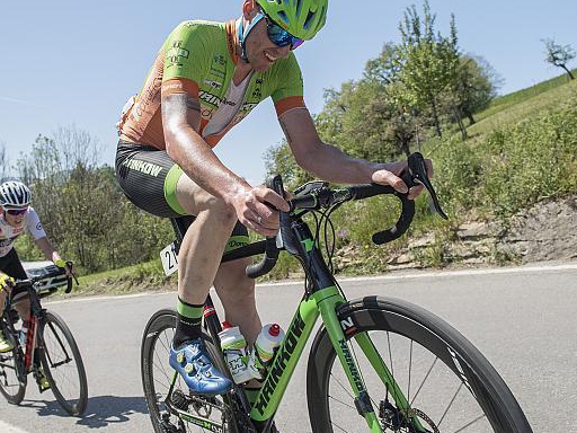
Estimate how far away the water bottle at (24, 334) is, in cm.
561.3
